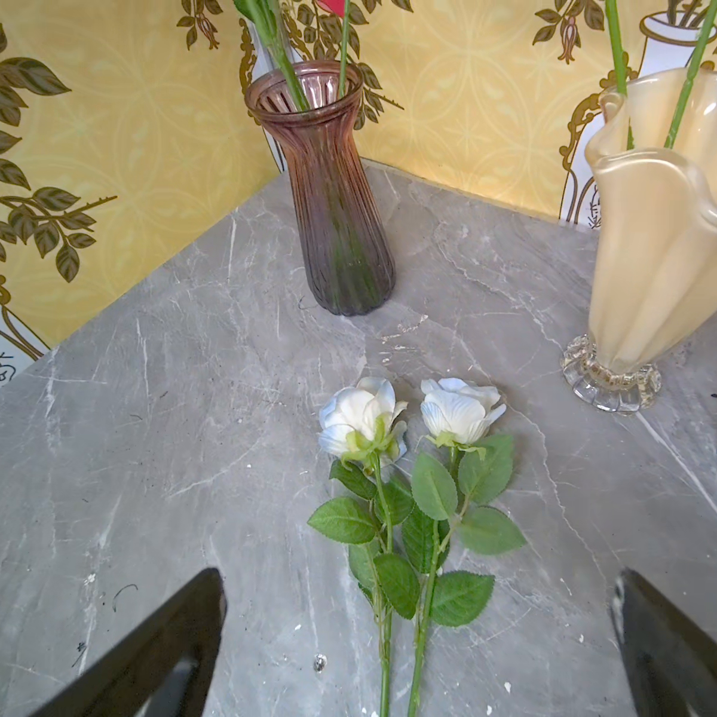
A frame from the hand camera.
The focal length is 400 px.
A robot computes the horizontal offset from the purple-brown vase to the green leaf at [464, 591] in image pixels, with x increasing rightward. Is that offset negative or positive?
Options: positive | negative
positive
Would moving the gripper rightward in the image take it from the green leaf toward the purple-brown vase?
Options: yes | no
no
Discarding the one that sits lower in the picture, which of the green leaf or the purple-brown vase is kept?
Options: the purple-brown vase | the green leaf
the purple-brown vase
Calling sorted(objects, key=lambda o: o.y) on pixel coordinates with y pointing down, which is last, the bloom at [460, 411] or the green leaf?
Options: the bloom | the green leaf
the green leaf
